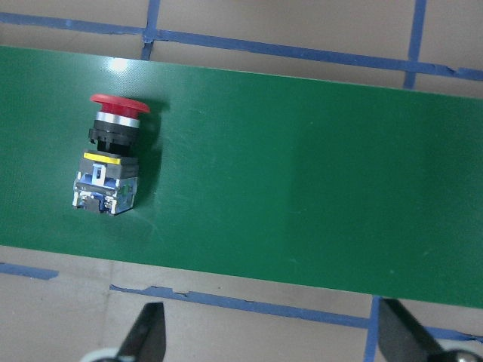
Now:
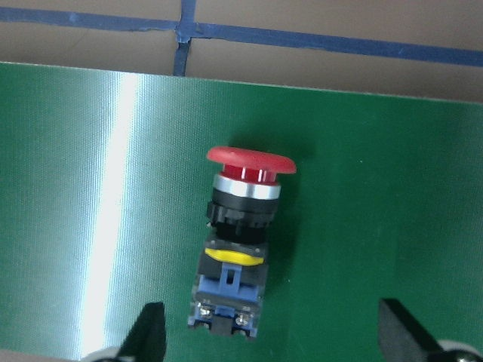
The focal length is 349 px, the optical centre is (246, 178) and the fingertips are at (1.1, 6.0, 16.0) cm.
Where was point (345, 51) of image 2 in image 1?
[264, 53]
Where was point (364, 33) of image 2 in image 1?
[277, 40]
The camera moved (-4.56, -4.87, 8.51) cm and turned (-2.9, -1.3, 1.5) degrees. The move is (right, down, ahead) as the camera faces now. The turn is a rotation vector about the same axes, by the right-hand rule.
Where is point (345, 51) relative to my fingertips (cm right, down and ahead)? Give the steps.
In image 1: (264, 53)
Lens distortion: small
Corrected for the turn = (264, 53) rotated by (2.9, 1.3, -1.5) degrees = (269, 32)
Shift in x = 269 - 345 = -76 px
Pixels from centre = 269 - 246 = 23 px
Depth = (focal length × move right - pixels from centre × move ahead) / shift = (349 × (-4.56) - 23 × 8.51) / (-76) = (-1591.44 - 195.73) / (-76) = -1787.17 / (-76) = 23.5 cm
Right of the camera = (x - centre x) × depth / focal length = (345 - 246) × 23.5 / 349 = 6.7 cm
Down from the camera = (y - centre y) × depth / focal length = (51 - 178) × 23.5 / 349 = -8.6 cm
Offset = (right, down, depth) - fingertips = (6.7, -8.6, 23.5) - (1.1, 6.0, 16.0) = (5.6, -14.6, 7.5) cm
If I closed now, would that point be between the fingertips? no
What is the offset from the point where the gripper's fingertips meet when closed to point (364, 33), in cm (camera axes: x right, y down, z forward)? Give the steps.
In image 1: (277, 40)
Lens distortion: small
Corrected for the turn = (277, 40) rotated by (2.9, 1.3, -1.5) degrees = (282, 18)
Shift in x = 282 - 364 = -82 px
Pixels from centre = 282 - 246 = 36 px
Depth = (focal length × move right - pixels from centre × move ahead) / shift = (349 × (-4.56) - 36 × 8.51) / (-82) = (-1591.44 - 306.36) / (-82) = -1897.8 / (-82) = 23.1 cm
Right of the camera = (x - centre x) × depth / focal length = (364 - 246) × 23.1 / 349 = 7.8 cm
Down from the camera = (y - centre y) × depth / focal length = (33 - 178) × 23.1 / 349 = -9.6 cm
Offset = (right, down, depth) - fingertips = (7.8, -9.6, 23.1) - (1.1, 6.0, 16.0) = (6.7, -15.6, 7.1) cm
If I closed now, would that point be between the fingertips? no
